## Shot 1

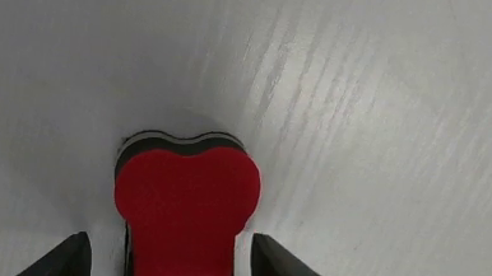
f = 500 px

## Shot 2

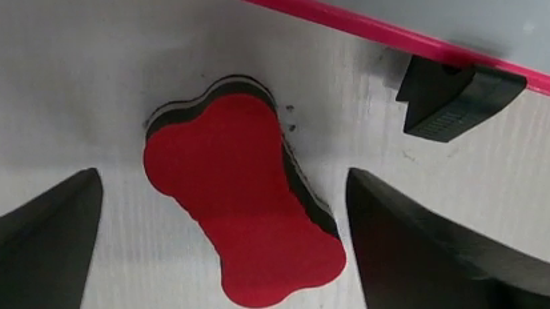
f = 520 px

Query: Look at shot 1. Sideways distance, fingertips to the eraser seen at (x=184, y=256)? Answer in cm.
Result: 0.4 to the right
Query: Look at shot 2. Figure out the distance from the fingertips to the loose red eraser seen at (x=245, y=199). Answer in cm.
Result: 0.8
